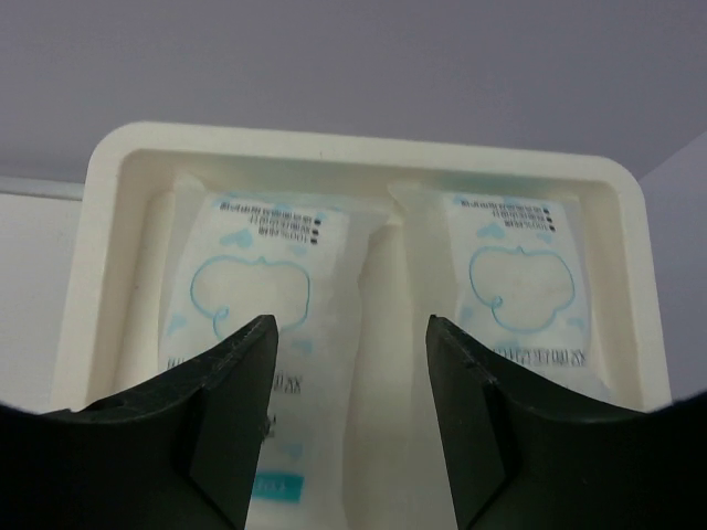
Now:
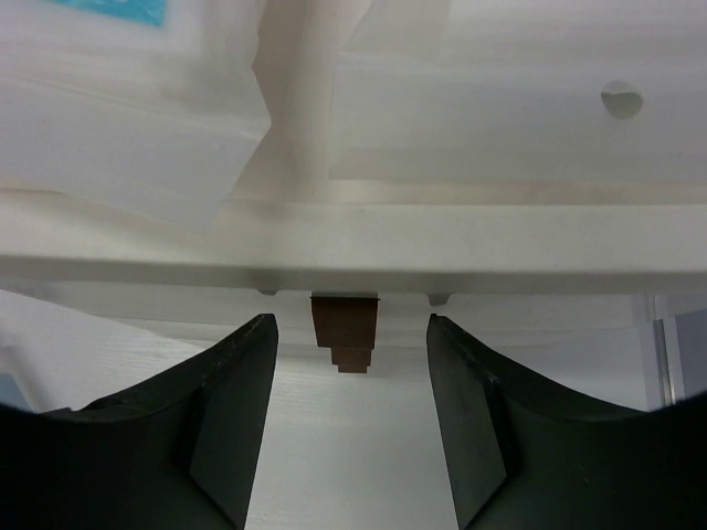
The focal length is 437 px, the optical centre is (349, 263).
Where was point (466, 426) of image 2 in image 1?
on the gripper
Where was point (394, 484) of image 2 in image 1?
out of view
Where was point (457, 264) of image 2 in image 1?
out of view
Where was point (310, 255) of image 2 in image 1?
out of view
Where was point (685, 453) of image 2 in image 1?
on the gripper
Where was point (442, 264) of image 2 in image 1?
out of view
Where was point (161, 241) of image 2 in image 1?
out of view
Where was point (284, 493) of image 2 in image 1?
out of view
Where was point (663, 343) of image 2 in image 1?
hidden
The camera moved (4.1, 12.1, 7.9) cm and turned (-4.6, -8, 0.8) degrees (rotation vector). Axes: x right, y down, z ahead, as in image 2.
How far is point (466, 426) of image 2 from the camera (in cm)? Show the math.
Same point in image 1: it moves with the camera, so can't triangulate
Depth by eye ~ 9.5 cm
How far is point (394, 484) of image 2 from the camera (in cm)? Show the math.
Same point in image 1: out of view, so can't triangulate
Depth by eye ~ 30.6 cm
